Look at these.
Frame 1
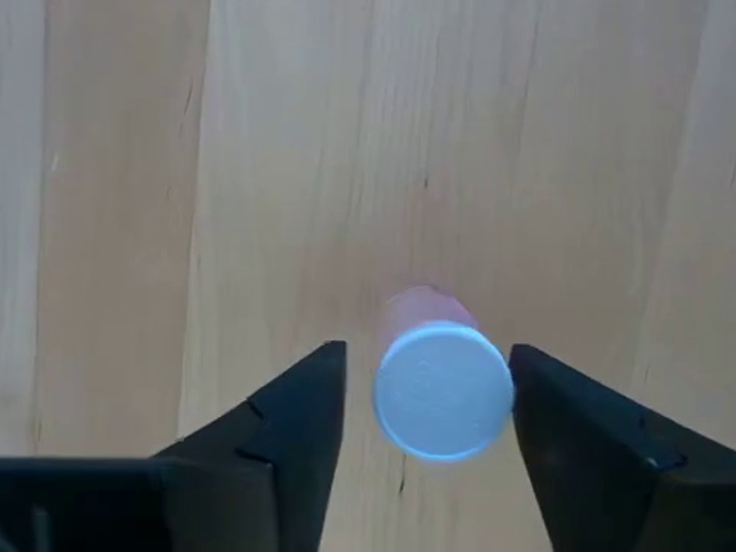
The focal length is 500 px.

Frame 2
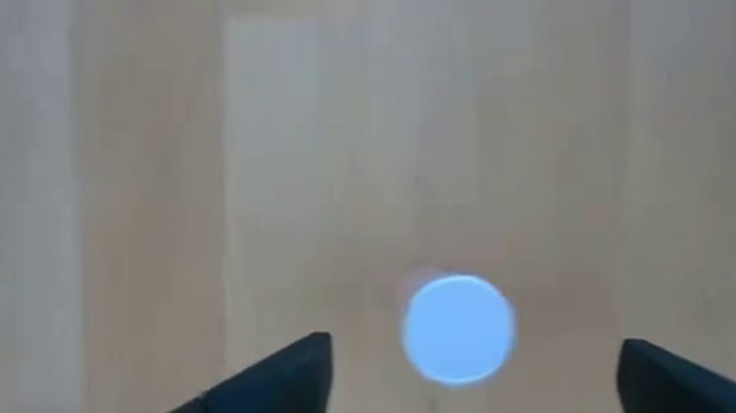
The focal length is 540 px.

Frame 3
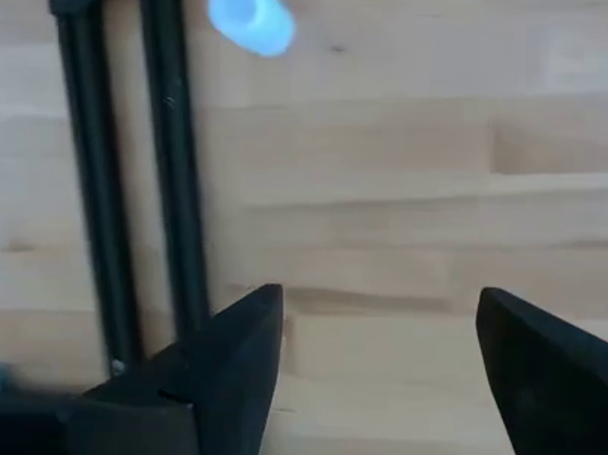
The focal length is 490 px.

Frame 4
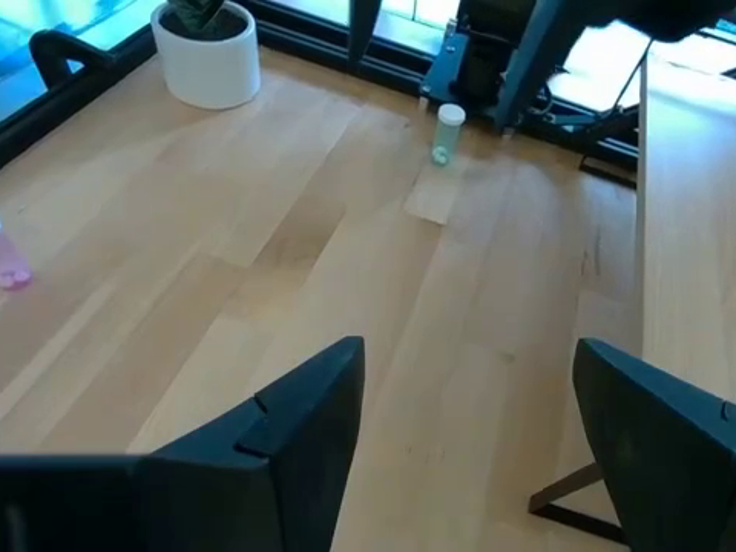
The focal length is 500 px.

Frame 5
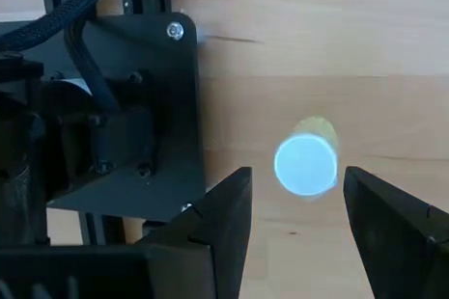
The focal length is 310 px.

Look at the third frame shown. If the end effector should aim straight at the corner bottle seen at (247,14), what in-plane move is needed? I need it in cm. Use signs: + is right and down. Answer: -5.8, -7.4
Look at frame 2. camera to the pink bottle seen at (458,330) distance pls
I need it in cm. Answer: 13.2
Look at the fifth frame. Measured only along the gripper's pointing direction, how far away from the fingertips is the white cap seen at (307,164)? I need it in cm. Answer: 2.1
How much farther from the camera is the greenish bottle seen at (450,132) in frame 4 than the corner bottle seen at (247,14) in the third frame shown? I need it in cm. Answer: 26.3
